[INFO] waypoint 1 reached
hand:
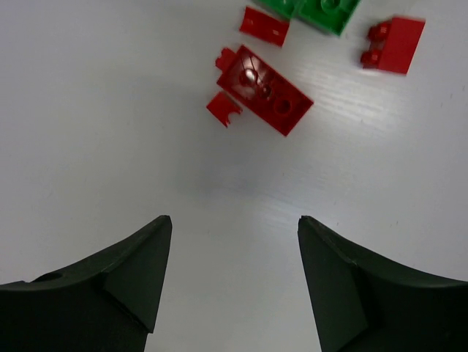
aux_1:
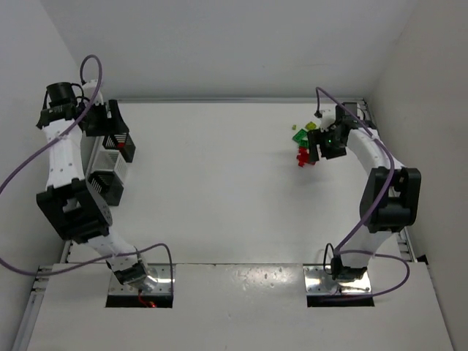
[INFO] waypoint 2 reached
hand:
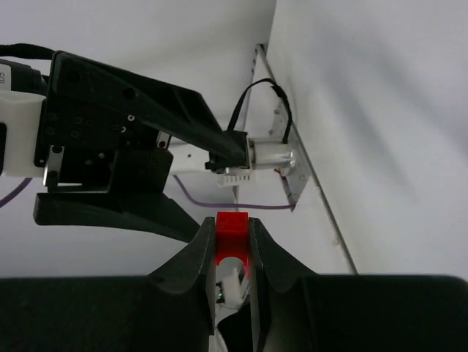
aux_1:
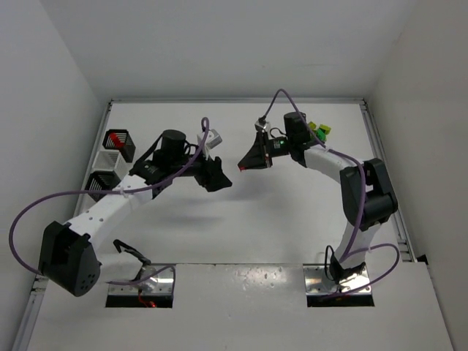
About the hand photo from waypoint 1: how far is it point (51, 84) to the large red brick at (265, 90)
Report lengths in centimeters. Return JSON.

{"answer_cm": 17.9}

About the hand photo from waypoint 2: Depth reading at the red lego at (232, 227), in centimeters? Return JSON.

{"answer_cm": 12.8}

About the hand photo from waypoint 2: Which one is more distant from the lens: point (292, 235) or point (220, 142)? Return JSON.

{"answer": "point (292, 235)"}

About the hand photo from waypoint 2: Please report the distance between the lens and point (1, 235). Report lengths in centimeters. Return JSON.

{"answer_cm": 115.2}

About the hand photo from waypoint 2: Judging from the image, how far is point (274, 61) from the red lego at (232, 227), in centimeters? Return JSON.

{"answer_cm": 59.8}

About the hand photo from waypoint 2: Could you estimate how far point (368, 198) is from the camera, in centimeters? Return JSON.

{"answer_cm": 35.7}

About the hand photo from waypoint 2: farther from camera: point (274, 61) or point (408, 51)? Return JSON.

{"answer": "point (274, 61)"}

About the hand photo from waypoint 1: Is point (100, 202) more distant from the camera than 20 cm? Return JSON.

{"answer": true}

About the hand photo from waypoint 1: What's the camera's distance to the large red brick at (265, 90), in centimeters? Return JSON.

{"answer_cm": 20.3}

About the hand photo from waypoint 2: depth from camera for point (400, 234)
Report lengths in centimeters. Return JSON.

{"answer_cm": 30.6}

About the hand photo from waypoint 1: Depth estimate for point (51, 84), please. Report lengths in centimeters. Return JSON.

{"answer_cm": 23.7}

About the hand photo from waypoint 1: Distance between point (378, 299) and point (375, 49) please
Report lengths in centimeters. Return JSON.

{"answer_cm": 17.0}

